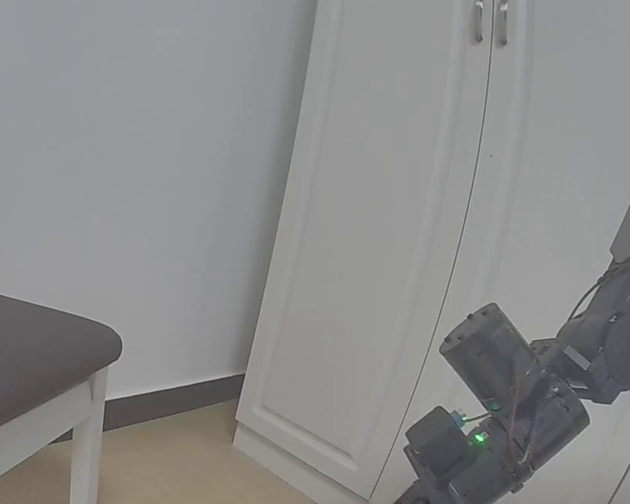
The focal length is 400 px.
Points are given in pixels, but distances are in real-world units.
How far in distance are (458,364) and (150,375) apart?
0.853 meters

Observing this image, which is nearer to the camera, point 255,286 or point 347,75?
point 347,75

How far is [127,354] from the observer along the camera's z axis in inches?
33.62

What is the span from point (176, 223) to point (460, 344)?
2.556ft

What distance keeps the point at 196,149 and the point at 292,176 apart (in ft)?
0.783

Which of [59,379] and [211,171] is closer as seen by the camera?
[59,379]

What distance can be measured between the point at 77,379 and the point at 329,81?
2.677ft

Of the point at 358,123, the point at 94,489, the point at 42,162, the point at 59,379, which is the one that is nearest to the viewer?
the point at 59,379

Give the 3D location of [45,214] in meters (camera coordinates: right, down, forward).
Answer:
(-0.500, -0.095, 0.646)

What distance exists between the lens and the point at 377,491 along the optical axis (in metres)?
0.731

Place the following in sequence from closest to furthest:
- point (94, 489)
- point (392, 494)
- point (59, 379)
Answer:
1. point (59, 379)
2. point (94, 489)
3. point (392, 494)

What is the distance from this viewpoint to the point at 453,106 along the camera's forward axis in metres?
0.747

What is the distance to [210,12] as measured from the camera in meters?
0.887

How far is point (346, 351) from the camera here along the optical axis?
0.808 metres

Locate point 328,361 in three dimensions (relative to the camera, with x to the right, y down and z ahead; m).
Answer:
(0.033, 0.227, 0.826)

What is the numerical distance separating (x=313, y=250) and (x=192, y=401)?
0.599 meters

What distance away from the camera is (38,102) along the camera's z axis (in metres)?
0.603

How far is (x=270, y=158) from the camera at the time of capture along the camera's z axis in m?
1.159

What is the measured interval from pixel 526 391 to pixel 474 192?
0.498 metres

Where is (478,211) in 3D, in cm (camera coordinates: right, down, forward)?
(28.5, -7.6, 71.2)

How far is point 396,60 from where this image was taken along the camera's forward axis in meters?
0.807

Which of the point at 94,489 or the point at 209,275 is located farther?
the point at 209,275

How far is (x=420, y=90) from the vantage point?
78.1cm
